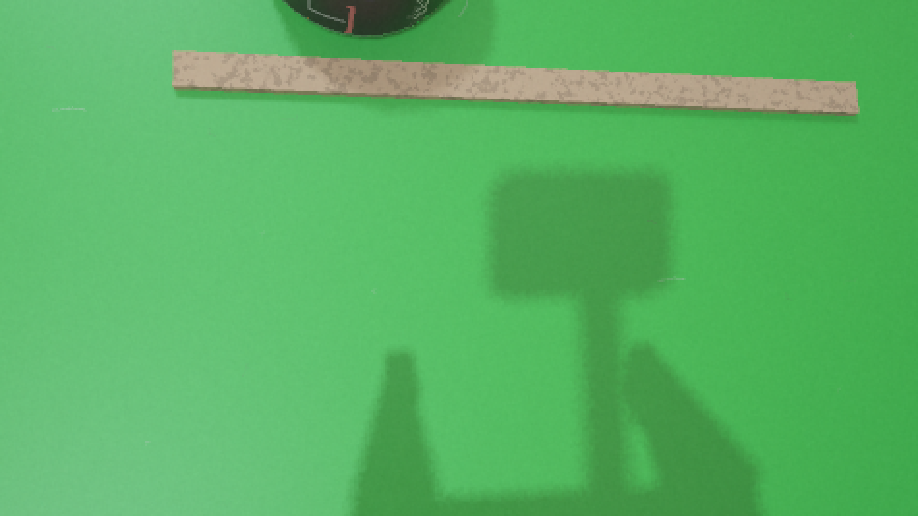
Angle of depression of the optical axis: 72°
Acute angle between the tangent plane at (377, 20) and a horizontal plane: 90°
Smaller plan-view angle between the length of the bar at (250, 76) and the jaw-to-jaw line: 1°
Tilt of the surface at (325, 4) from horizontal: 90°
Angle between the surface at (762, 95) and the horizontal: 0°
